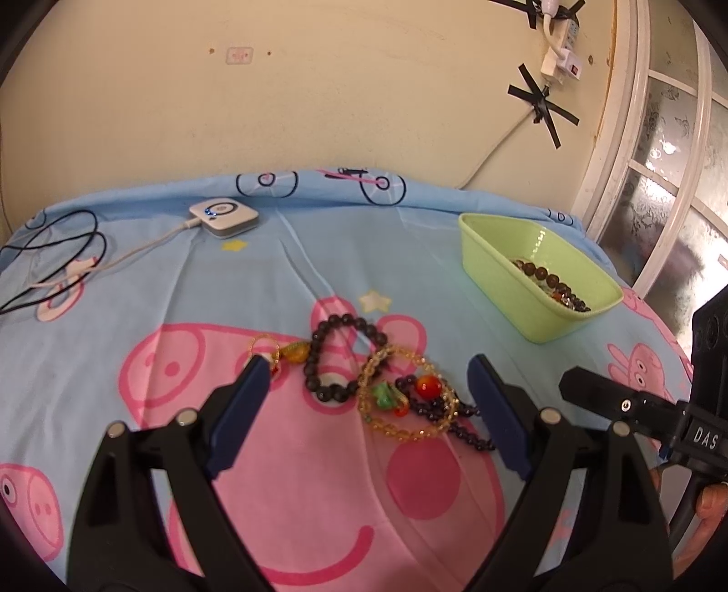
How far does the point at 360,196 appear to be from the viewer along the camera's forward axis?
0.360 metres

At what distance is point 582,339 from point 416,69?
0.401 meters

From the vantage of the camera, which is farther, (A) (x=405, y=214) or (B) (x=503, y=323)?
(A) (x=405, y=214)

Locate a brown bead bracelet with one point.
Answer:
(546, 276)

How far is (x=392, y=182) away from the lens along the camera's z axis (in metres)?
0.375

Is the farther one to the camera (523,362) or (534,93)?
(534,93)

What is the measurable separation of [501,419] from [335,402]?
0.331 feet

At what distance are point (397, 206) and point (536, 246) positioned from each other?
0.668 feet

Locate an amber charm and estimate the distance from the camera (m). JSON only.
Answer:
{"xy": [294, 351], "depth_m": 0.167}

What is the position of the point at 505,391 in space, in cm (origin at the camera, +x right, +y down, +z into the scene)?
(4.6, 3.4, 8.1)

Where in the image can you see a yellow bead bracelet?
(401,396)

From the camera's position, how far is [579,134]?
1.390ft

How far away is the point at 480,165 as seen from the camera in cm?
42.7

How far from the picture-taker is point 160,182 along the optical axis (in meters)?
0.292

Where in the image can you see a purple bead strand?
[467, 436]

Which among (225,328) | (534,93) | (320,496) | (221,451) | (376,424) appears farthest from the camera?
(534,93)

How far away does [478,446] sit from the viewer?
137 mm

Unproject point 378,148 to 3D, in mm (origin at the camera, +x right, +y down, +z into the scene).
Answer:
(16, -205, 369)

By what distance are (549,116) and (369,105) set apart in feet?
1.204

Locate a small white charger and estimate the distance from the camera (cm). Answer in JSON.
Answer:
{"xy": [224, 218], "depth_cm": 27.8}

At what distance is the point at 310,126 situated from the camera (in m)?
0.324

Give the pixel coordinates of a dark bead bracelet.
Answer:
(341,360)

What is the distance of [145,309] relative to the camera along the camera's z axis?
0.565 feet
